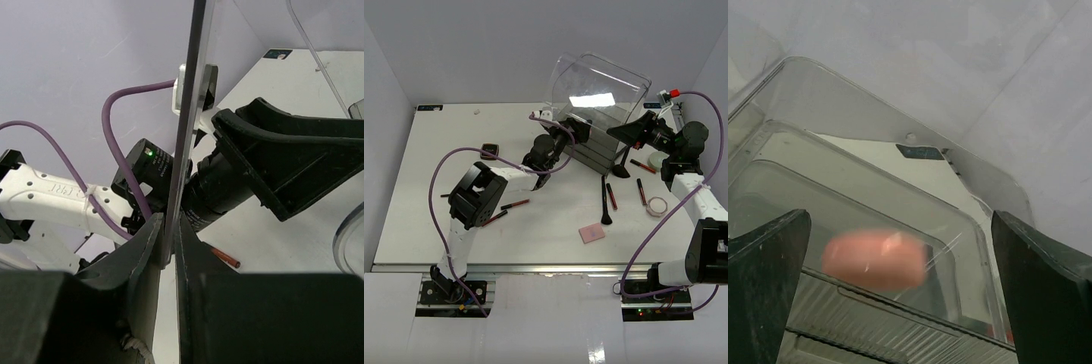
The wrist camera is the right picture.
| depth reading for point column 916, row 12 | 42.3 cm |
| shallower of point column 946, row 73 and point column 1019, row 300 | point column 1019, row 300 |
| closer one (point column 779, row 3, point column 983, row 218) | point column 779, row 3 |
| sensor-to-point column 958, row 131 distance | 69.0 cm |
| camera range to point column 868, row 21 | 40.6 cm |
| range point column 779, row 3 to point column 868, row 21 | 10.6 cm |
| Euclidean point column 983, row 218–point column 1019, row 300 | 48.4 cm |
